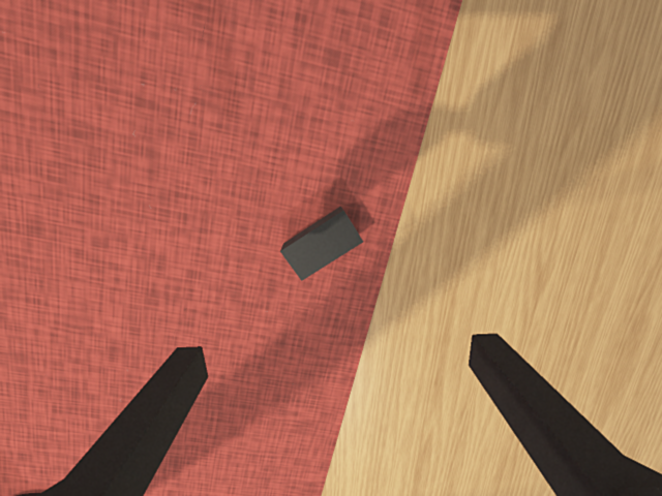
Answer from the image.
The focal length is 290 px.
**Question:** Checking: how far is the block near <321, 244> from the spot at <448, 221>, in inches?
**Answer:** About 3.8 inches apart.

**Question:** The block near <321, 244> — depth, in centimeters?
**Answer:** It's roughly 18.7 centimeters from the lens.

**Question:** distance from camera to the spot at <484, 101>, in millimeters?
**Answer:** That's 192 millimeters.

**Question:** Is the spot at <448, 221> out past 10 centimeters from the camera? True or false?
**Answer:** True

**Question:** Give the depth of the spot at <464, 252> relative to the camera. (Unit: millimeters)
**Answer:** 219 millimeters.

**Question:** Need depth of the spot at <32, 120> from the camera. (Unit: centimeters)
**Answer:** It's 17.9 centimeters away.

